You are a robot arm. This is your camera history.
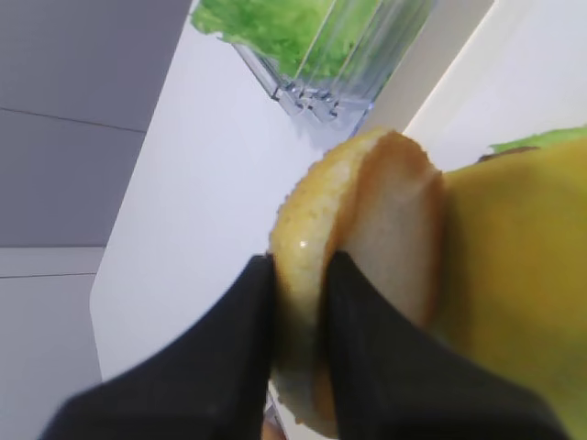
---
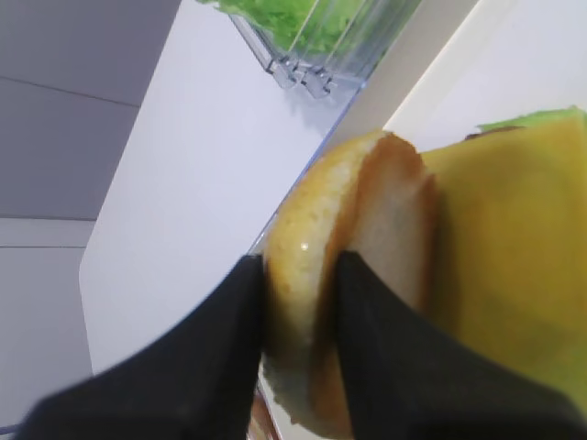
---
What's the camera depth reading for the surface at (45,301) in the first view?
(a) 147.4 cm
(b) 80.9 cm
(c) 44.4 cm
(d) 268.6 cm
b
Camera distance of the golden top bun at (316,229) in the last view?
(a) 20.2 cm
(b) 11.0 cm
b
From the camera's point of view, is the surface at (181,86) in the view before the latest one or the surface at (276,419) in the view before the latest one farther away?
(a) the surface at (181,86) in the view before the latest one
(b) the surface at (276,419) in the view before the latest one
a
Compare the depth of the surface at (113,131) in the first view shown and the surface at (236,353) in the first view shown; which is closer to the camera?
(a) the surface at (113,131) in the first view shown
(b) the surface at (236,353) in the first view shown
b
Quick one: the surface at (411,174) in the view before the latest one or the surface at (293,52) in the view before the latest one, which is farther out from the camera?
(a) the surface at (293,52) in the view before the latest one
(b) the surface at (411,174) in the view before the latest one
a
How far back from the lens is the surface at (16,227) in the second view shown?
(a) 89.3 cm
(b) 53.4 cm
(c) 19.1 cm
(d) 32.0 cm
a
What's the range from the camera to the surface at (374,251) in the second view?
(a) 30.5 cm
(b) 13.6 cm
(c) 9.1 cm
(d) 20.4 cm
b
